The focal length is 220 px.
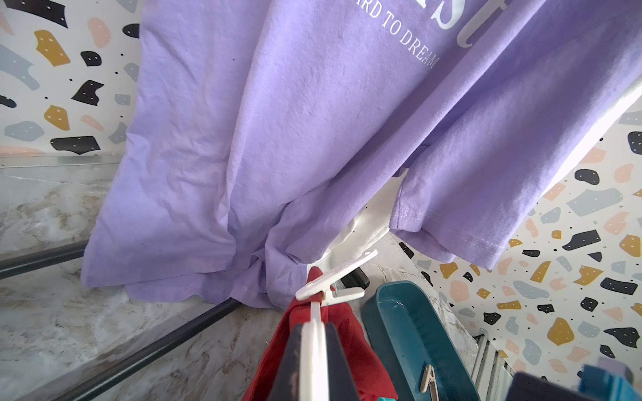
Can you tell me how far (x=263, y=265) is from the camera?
377 millimetres

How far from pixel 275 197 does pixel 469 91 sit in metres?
0.240

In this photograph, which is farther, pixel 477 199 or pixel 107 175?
pixel 107 175

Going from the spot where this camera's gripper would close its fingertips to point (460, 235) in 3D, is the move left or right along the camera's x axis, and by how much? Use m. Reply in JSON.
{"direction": "right", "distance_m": 0.117}

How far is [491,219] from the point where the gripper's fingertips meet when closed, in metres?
0.159

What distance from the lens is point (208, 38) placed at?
20.5 centimetres

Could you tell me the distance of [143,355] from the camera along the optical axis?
264mm

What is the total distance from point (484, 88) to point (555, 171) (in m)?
0.077

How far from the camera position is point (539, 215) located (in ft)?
1.700

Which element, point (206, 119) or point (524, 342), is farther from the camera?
point (524, 342)

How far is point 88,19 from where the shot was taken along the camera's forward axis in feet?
0.962

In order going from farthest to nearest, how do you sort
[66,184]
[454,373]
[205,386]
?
1. [454,373]
2. [66,184]
3. [205,386]

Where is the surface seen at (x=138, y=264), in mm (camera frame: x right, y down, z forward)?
(-239, 70, 301)

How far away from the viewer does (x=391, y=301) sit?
52.2cm

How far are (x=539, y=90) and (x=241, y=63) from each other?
9.39 inches

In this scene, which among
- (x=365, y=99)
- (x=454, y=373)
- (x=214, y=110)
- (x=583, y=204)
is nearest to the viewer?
(x=365, y=99)

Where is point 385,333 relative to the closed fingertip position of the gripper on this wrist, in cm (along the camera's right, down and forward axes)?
(12.0, 15.5, 30.0)

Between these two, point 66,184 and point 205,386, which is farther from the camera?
point 66,184

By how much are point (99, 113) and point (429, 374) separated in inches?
29.54

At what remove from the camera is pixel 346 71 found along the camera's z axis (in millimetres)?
199

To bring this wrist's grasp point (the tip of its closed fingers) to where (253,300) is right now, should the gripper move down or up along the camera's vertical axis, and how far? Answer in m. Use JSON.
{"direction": "down", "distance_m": 0.081}

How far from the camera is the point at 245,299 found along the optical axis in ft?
1.109

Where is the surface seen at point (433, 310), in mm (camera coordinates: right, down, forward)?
(253, 206, 488)

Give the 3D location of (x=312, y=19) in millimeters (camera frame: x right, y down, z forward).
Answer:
(-3, -140, 177)

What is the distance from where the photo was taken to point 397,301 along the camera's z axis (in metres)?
0.528

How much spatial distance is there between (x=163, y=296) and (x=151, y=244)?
7.2cm

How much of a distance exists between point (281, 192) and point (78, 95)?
343 millimetres
